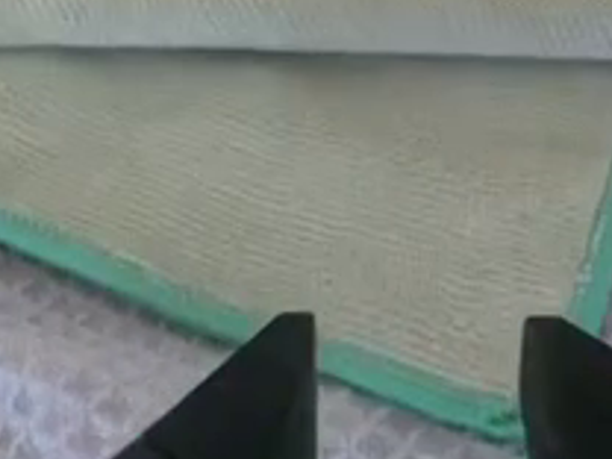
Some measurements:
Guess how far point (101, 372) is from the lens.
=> 17.4 centimeters or so.
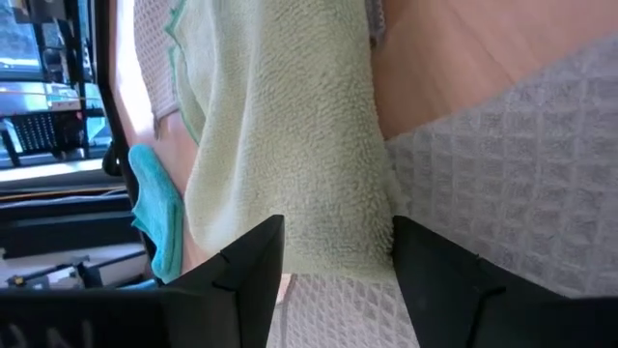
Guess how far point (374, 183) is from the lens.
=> 10.6 centimeters or so.
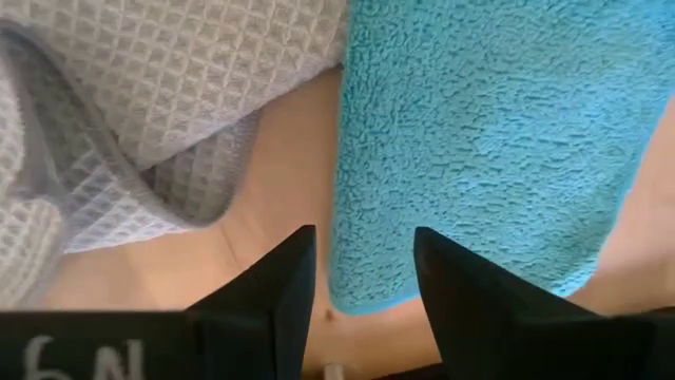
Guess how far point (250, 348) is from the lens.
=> 5.2 centimeters or so.
